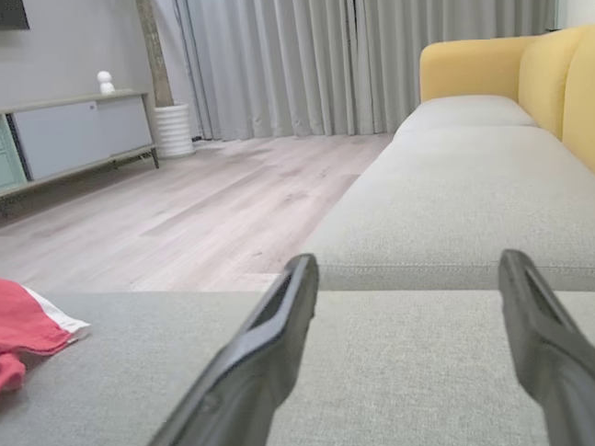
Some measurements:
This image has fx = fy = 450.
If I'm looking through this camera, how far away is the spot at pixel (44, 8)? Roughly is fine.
I'd say 287 cm.
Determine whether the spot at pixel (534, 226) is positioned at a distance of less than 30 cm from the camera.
No.
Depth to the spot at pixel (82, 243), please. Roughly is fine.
I'd estimate 196 cm.
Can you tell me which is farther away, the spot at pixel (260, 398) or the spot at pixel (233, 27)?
Looks like the spot at pixel (233, 27).
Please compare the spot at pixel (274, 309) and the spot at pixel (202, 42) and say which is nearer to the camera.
The spot at pixel (274, 309) is closer.
